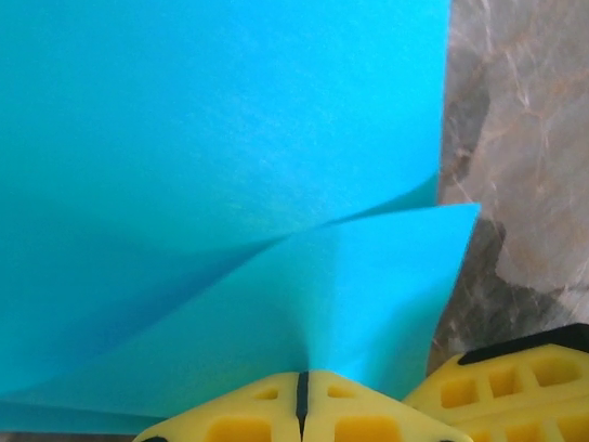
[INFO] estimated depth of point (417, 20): 78mm
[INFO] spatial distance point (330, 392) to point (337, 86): 55mm
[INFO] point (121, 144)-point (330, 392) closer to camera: Point (121, 144)
